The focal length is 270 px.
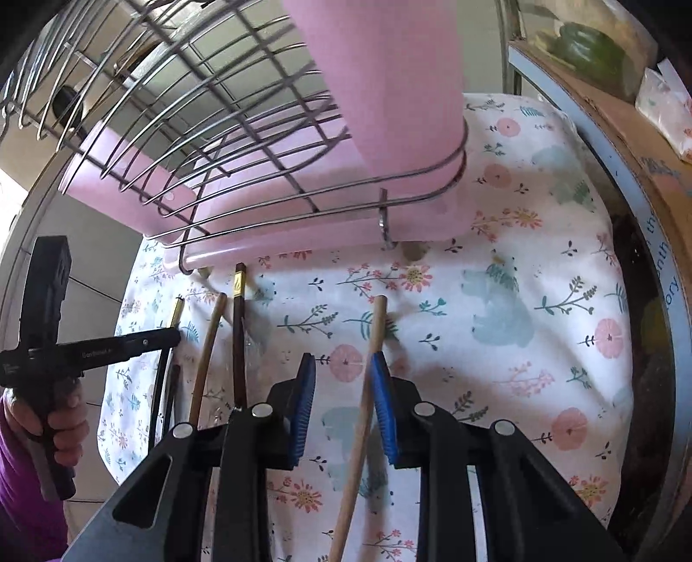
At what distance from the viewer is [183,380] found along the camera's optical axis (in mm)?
190

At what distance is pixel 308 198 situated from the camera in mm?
141

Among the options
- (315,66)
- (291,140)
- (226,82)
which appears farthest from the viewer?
(226,82)

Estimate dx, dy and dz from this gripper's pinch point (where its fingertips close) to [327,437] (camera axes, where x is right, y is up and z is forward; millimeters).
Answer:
(-11, -45, 8)

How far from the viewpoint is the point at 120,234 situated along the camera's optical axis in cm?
65.9

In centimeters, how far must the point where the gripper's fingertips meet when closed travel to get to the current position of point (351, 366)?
2.1

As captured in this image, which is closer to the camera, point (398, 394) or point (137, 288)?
point (398, 394)

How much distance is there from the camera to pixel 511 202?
5.66 inches

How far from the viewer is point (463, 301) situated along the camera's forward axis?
0.141m

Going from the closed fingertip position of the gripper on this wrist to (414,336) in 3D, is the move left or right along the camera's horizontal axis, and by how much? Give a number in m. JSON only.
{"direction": "right", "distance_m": 0.037}

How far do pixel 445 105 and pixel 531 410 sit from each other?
0.472ft

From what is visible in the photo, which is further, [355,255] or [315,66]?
[355,255]

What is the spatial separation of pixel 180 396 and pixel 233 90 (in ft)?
3.256

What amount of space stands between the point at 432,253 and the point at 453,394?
0.085 metres

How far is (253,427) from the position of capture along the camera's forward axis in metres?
0.068

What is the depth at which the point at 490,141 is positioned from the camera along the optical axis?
161 millimetres

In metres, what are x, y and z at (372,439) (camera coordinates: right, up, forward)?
(0.015, -0.078, 0.128)

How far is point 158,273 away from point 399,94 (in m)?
0.298

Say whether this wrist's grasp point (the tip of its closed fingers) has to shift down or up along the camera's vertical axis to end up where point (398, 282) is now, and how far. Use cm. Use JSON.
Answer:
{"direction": "up", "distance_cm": 4.4}

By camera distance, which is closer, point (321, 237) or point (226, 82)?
point (321, 237)

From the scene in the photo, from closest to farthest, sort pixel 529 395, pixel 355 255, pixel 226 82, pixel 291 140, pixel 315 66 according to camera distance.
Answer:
pixel 315 66 → pixel 529 395 → pixel 355 255 → pixel 291 140 → pixel 226 82

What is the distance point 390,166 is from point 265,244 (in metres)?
0.096

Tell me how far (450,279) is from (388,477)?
118 mm

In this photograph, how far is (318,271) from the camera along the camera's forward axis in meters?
0.180

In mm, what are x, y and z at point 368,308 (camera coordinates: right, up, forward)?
(14, -8, 159)

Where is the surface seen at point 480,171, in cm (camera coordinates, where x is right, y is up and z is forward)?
(9.8, 8.9, 16.0)

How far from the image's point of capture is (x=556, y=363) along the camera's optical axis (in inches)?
4.05
